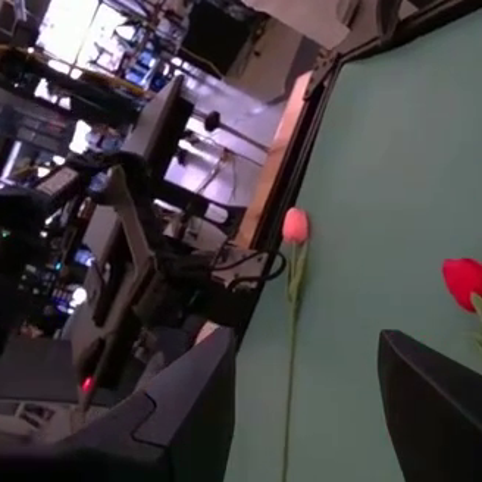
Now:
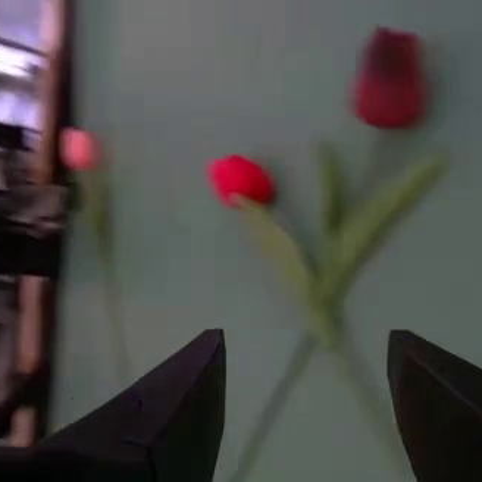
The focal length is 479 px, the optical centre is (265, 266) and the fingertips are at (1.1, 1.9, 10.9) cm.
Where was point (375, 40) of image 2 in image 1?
out of view
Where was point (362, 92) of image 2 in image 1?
out of view
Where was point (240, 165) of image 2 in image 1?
[480, 270]
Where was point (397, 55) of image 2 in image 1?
out of view
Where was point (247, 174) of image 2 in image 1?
out of view
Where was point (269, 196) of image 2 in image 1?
out of view
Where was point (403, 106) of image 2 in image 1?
out of view
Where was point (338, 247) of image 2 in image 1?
out of view
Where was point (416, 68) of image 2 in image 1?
out of view
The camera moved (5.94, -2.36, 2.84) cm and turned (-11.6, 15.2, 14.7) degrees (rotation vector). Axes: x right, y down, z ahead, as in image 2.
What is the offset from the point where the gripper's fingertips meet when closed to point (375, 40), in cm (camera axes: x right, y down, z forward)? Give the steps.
Match in image 1: out of view, so can't triangulate
Depth by eye ≈ 21.8 cm
Right of the camera = (x - centre x) × depth / focal length = (375 - 265) × 21.8 / 479 = 5.0 cm
Down from the camera = (y - centre y) × depth / focal length = (40 - 266) × 21.8 / 479 = -10.3 cm
Offset = (right, down, depth) - fingertips = (5.0, -10.3, 21.8) - (1.1, 1.9, 10.9) = (3.9, -12.2, 10.9) cm
Between the fingers? no
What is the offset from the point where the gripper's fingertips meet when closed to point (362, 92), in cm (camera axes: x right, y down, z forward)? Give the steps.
Match in image 1: out of view, so can't triangulate
Depth by eye ≈ 22.8 cm
Right of the camera = (x - centre x) × depth / focal length = (362 - 265) × 22.8 / 479 = 4.6 cm
Down from the camera = (y - centre y) × depth / focal length = (92 - 266) × 22.8 / 479 = -8.3 cm
Offset = (right, down, depth) - fingertips = (4.6, -8.3, 22.8) - (1.1, 1.9, 10.9) = (3.5, -10.2, 11.9) cm
Between the fingers? no
